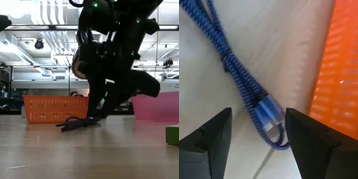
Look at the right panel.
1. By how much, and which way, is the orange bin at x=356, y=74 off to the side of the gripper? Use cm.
5.9 cm right.
